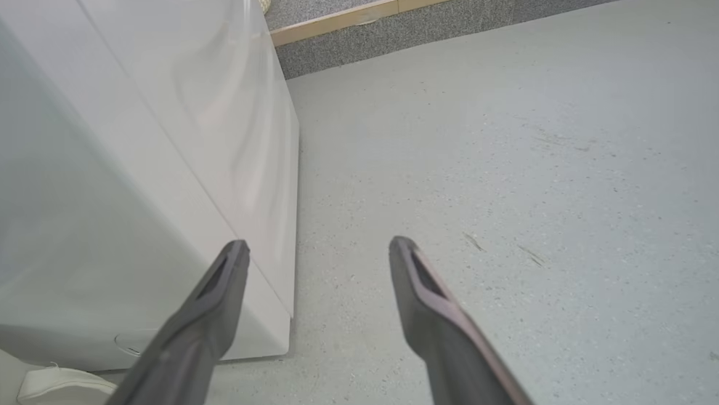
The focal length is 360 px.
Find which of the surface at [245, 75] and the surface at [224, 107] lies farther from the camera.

surface at [245, 75]

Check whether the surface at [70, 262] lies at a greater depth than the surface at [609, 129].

no

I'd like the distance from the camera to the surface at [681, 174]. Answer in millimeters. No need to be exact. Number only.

517

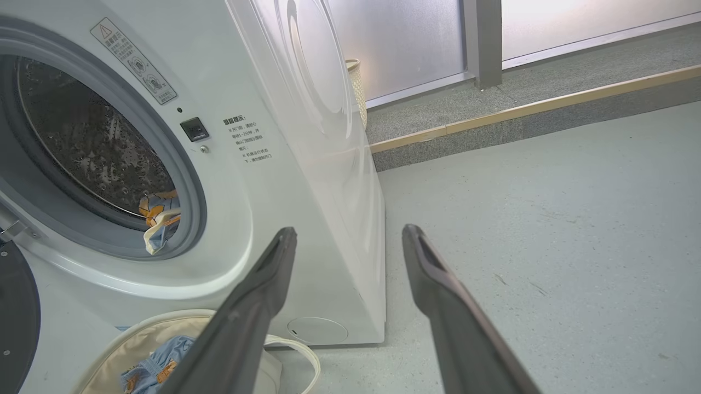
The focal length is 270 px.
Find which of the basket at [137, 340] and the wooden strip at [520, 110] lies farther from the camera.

wooden strip

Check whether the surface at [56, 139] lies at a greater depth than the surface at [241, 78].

yes

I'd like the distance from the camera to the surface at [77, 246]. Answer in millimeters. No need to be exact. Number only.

440

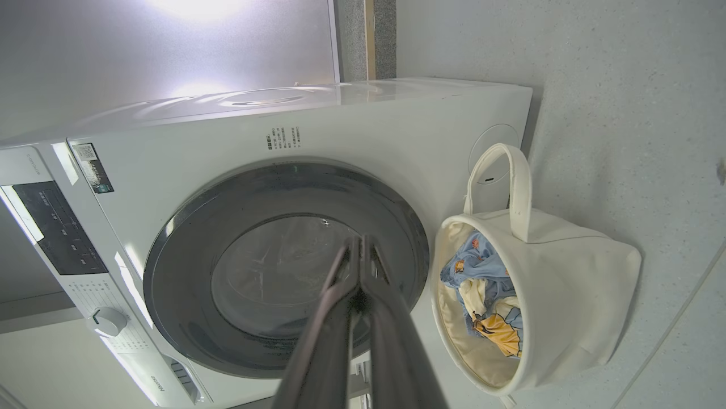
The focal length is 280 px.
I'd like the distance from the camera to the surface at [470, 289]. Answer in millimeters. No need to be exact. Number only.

466

